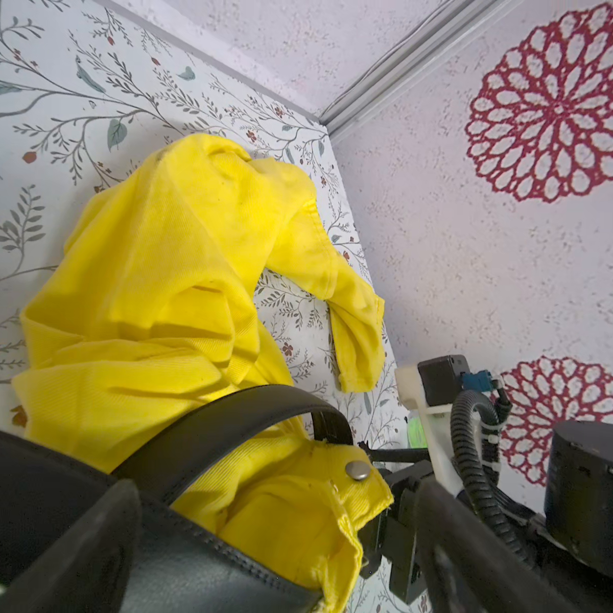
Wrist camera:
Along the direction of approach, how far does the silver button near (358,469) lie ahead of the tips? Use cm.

8.6 centimetres

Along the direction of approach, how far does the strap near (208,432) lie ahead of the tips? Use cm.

6.3 centimetres

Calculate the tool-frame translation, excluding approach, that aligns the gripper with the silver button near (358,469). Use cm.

right 4.8 centimetres, down 9.6 centimetres

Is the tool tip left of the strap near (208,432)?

no

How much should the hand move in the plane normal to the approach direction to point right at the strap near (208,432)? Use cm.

left 3.7 centimetres, down 4.3 centimetres

